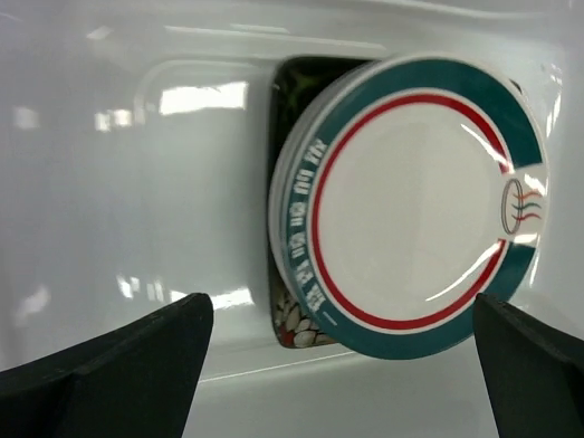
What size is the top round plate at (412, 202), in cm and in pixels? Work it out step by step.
True size ≈ 19.5 cm
Edges: (408, 57), (408, 359)
Size in pixels = 359 - 57 = 302 px
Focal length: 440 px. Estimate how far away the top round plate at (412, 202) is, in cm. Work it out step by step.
Distance from the camera = focal length · true size / size in pixels = 440 · 19.5 / 302 = 28.4 cm
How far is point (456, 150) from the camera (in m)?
0.293
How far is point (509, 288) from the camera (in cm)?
33.3
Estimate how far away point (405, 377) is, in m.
0.397
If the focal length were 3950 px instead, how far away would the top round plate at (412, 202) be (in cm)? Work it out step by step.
Distance from the camera = focal length · true size / size in pixels = 3950 · 19.5 / 302 = 255.0 cm
